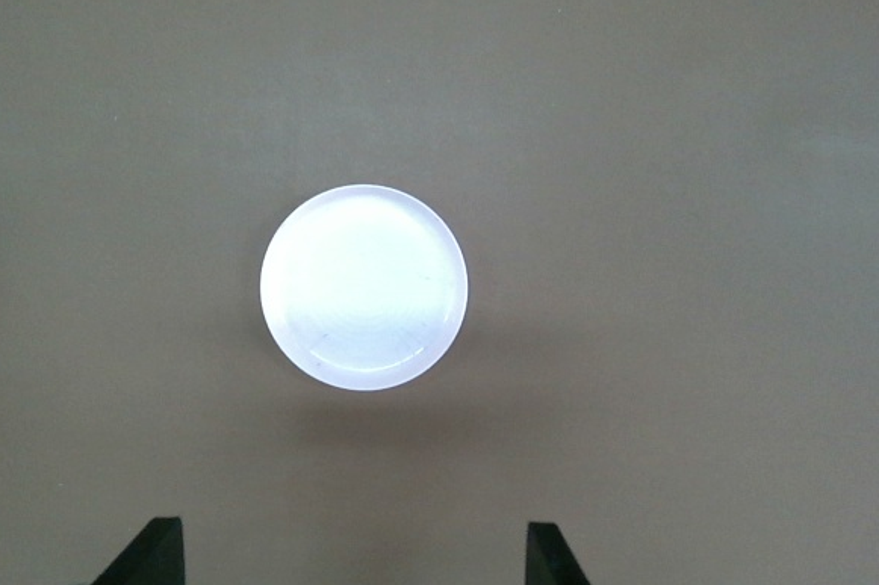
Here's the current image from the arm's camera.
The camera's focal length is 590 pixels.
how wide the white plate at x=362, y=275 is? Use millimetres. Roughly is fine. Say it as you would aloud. One hundred eighty-five millimetres.
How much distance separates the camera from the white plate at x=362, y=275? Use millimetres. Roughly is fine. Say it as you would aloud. Five hundred thirty-eight millimetres.
